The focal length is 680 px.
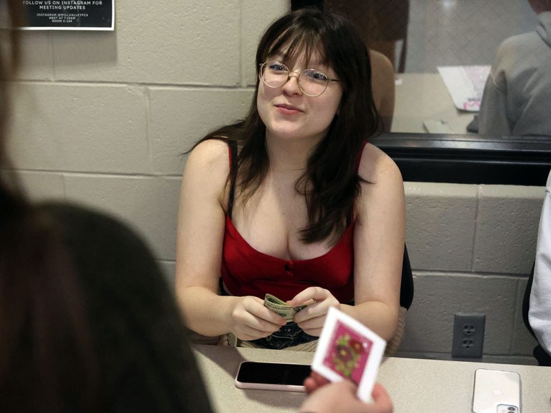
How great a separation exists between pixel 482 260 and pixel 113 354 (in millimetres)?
1912

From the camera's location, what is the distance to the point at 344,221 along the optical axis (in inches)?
71.3

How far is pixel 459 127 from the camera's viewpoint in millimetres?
2318

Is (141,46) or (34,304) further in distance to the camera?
(141,46)

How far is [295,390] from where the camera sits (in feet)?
4.45

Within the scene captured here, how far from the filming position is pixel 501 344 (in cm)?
239

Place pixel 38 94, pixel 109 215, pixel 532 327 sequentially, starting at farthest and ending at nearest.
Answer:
pixel 38 94
pixel 532 327
pixel 109 215

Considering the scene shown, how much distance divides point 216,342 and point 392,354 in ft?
1.84

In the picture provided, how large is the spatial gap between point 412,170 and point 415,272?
36 cm

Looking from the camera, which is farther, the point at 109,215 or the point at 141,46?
the point at 141,46

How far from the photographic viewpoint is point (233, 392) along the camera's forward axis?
1359 millimetres

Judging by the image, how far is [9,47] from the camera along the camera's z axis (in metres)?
0.55

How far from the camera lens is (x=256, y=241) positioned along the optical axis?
1.84 meters

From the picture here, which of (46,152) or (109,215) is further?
(46,152)

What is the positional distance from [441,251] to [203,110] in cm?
92

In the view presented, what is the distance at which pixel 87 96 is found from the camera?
2244 millimetres

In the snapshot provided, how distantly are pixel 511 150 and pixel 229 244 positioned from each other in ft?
3.34

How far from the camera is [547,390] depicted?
135 centimetres

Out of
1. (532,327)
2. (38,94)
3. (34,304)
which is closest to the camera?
(34,304)

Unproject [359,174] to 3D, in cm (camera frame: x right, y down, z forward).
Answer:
(23, -9, 187)

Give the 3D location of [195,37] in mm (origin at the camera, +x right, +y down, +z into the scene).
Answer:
(-250, -531, 2139)

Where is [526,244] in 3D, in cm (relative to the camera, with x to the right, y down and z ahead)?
(83, 13, 224)

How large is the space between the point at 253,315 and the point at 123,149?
1014 mm
